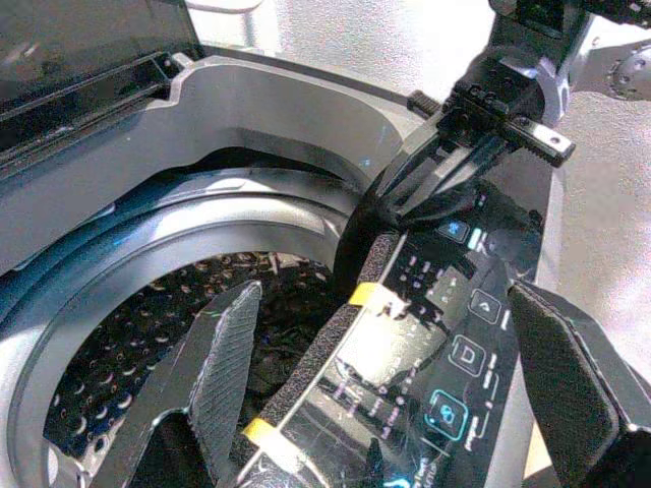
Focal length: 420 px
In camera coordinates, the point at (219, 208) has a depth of 47 cm.
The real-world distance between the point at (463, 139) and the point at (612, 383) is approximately 19 cm.
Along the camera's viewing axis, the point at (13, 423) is 33 cm out.
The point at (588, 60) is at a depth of 23 cm.
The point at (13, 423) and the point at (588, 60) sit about 49 cm from each other.
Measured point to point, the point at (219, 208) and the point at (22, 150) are 20 cm apart.
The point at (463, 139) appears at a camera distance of 23 cm.
